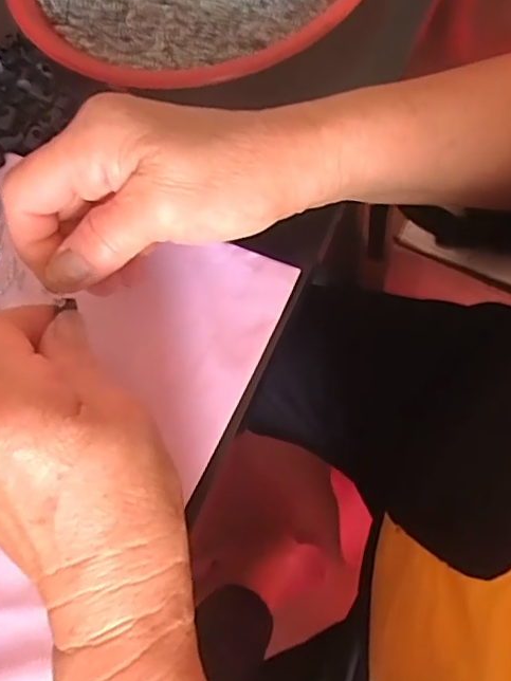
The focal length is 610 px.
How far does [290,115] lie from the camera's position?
24.7 centimetres

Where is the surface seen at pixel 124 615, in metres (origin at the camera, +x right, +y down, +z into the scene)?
(-0.041, 0.087, 0.207)

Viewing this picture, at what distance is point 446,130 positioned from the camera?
0.260 m

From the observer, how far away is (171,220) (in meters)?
0.229

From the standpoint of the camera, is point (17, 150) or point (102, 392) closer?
point (102, 392)

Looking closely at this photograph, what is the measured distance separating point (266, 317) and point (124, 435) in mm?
109

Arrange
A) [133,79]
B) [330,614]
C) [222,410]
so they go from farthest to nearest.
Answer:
[330,614], [133,79], [222,410]

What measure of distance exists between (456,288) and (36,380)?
1.601 feet

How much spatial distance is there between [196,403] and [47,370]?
0.087 meters

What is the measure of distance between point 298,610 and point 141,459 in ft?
2.548

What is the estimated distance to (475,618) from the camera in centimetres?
23.7

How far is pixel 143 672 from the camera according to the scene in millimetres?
203

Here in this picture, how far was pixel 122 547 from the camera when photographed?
20.9cm

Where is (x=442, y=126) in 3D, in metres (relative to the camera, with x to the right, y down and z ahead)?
(0.083, -0.096, 0.259)

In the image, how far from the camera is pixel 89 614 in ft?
0.684

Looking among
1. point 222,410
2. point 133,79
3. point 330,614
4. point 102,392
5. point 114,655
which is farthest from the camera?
point 330,614

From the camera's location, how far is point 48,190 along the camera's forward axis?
0.767 feet

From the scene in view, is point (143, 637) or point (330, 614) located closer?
point (143, 637)

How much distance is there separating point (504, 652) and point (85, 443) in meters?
0.153

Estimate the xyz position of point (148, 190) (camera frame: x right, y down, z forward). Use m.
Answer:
(-0.039, -0.055, 0.221)

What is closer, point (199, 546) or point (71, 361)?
point (71, 361)

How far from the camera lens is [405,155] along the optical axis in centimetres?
25.7
